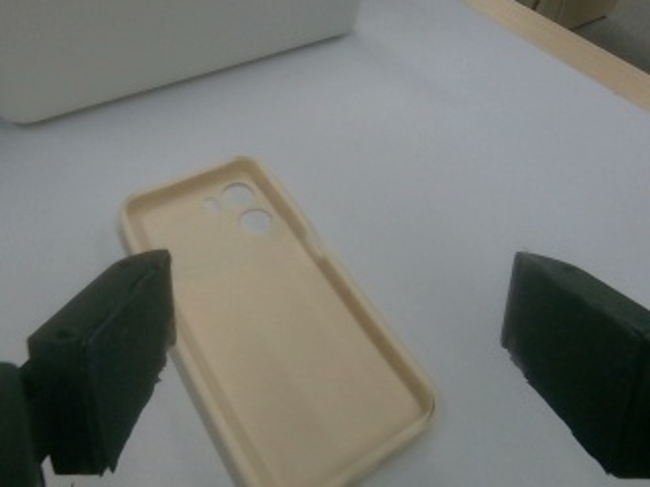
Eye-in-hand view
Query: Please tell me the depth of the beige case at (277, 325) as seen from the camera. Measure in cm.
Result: I'd estimate 19.9 cm.
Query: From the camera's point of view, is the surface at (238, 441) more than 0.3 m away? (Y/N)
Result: N
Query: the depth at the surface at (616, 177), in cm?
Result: Approximately 28.3 cm.
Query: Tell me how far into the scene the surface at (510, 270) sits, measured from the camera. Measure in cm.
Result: 23.2 cm.
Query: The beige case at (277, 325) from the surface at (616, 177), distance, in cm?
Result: Around 23.3 cm.
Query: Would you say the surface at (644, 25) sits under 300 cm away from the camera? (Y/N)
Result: Y
